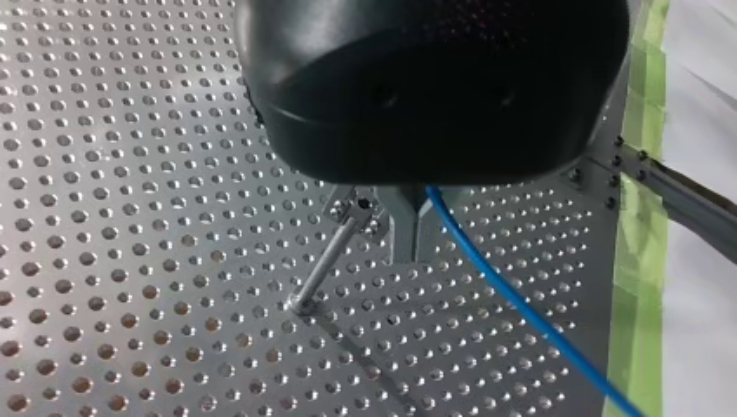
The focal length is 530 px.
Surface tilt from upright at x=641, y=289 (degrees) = 89
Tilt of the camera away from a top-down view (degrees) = 38
